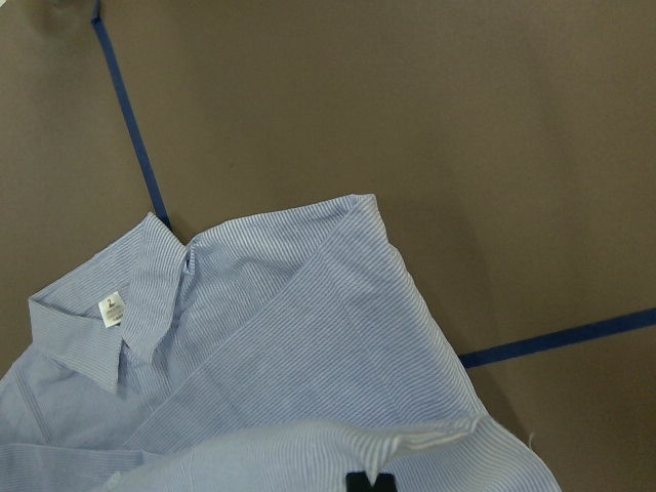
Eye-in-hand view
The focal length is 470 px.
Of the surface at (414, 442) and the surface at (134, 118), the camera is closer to the surface at (414, 442).
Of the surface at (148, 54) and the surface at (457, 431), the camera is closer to the surface at (457, 431).
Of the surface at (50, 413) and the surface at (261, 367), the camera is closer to the surface at (261, 367).
